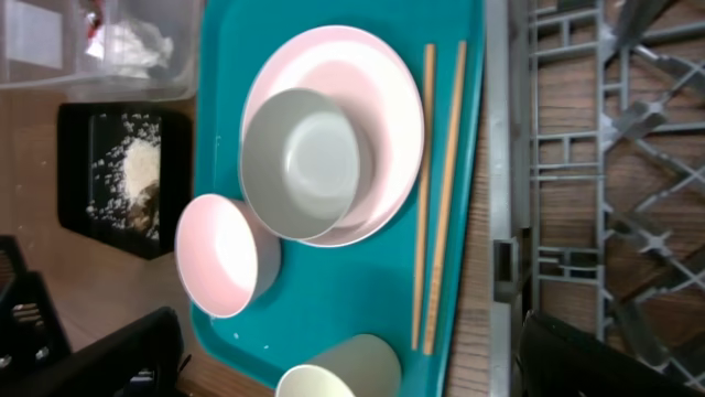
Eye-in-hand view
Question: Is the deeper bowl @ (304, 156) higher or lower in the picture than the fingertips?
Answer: higher

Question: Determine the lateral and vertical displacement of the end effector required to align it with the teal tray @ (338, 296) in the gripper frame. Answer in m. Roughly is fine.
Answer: 0.01 to the left, then 0.15 down

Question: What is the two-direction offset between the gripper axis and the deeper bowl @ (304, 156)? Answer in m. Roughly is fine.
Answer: 0.04 to the left, then 0.03 down

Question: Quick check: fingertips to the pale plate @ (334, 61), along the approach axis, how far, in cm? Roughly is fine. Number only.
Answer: 25

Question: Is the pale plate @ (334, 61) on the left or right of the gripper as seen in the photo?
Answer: left

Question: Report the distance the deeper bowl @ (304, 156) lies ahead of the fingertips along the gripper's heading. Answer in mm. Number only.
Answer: 245

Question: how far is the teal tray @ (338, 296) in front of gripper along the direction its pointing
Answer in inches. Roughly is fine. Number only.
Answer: 7

